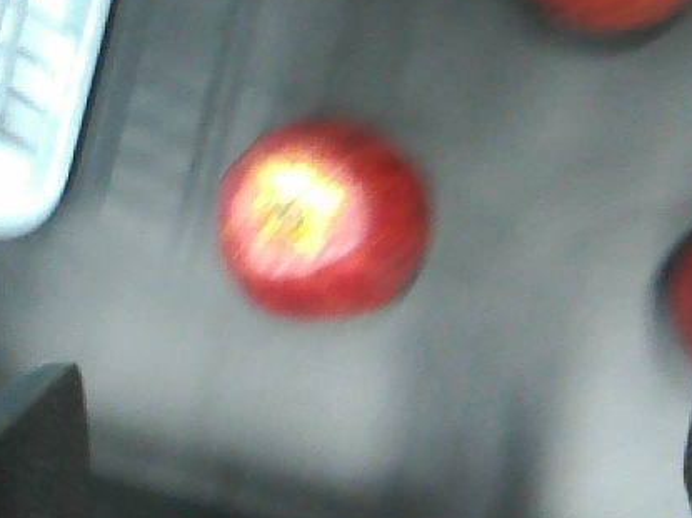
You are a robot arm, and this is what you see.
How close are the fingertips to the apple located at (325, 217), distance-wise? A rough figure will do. The apple located at (325, 217) lies roughly 13 centimeters from the fingertips.
